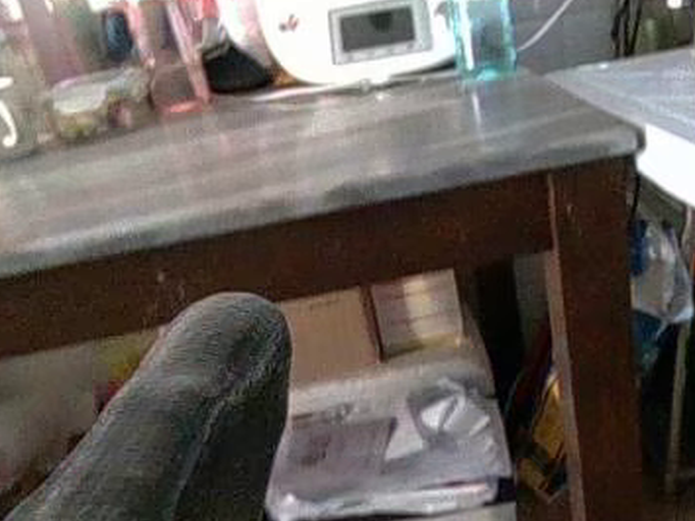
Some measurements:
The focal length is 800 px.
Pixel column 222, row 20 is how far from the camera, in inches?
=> Looking through the camera, pixel column 222, row 20 is about 47.4 in away.
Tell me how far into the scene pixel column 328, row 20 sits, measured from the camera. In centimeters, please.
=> The camera is separated from pixel column 328, row 20 by 101.4 cm.
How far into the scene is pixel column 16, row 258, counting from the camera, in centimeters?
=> Pixel column 16, row 258 appears at a camera distance of 64.7 cm.
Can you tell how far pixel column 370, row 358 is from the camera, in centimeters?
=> From the lens, pixel column 370, row 358 is about 122.6 cm away.
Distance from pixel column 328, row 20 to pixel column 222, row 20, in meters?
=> The actual distance between pixel column 222, row 20 and pixel column 328, row 20 is close to 0.249 m.
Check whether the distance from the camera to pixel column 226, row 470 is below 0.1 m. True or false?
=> true
